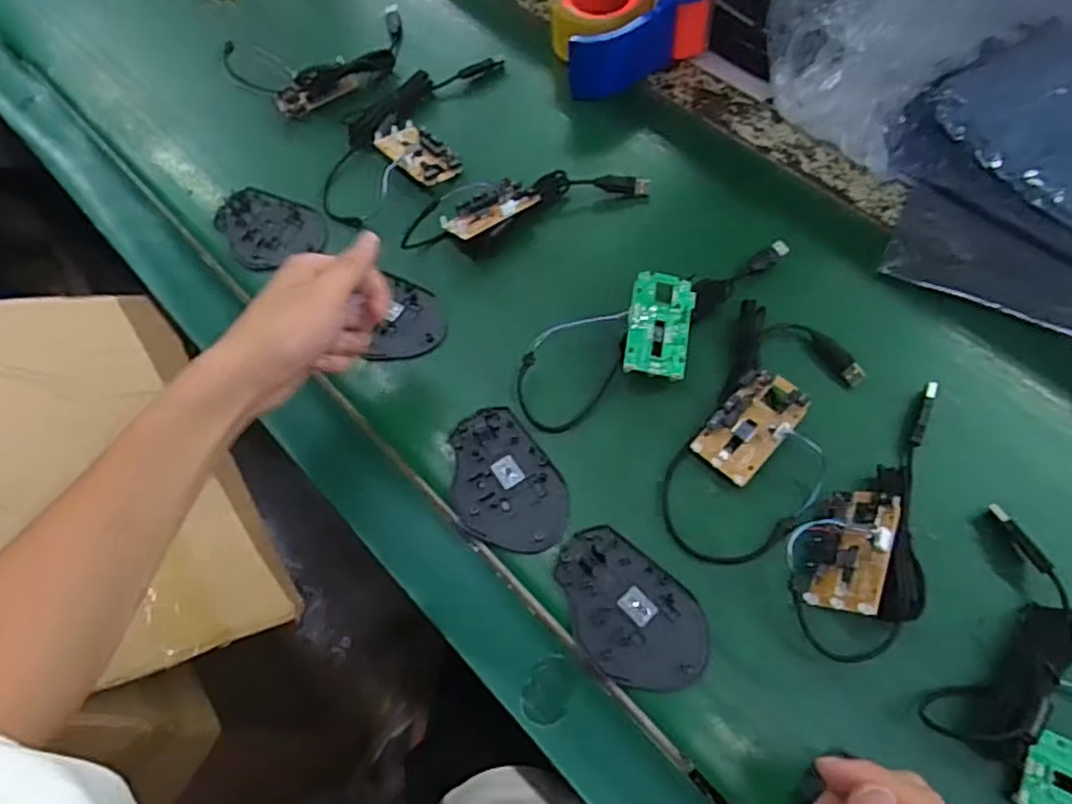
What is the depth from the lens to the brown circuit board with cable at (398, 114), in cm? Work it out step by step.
Edge pixels: (487, 58), (338, 222)
Actual size across the line of sight ≈ 21.1 cm
Apparent size = sqrt((487 - 338)^2 + (222 - 58)^2) = 222 px
Focal length ≈ 680 px
Depth = focal length * actual size / apparent size = 680 * 21.1 / 222 = 64.6 cm
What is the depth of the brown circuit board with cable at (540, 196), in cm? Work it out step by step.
Edge pixels: (402, 247), (644, 178)
Actual size across the line of sight ≈ 21.7 cm
Apparent size = sqrt((644 - 402)^2 + (247 - 178)^2) = 252 px
Depth = focal length * actual size / apparent size = 680 * 21.7 / 252 = 58.6 cm
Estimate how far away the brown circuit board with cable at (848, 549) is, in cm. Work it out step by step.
Edge pixels: (935, 381), (830, 659)
Actual size across the line of sight ≈ 18.9 cm
Apparent size = sqrt((935 - 830)^2 + (659 - 381)^2) = 297 px
Depth = focal length * actual size / apparent size = 680 * 18.9 / 297 = 43.3 cm
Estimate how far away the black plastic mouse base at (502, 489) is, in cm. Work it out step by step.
Edge pixels: (508, 407), (509, 552)
Actual size across the line of sight ≈ 10.1 cm
Apparent size = sqrt((509 - 508)^2 + (552 - 407)^2) = 145 px
Depth = focal length * actual size / apparent size = 680 * 10.1 / 145 = 47.4 cm
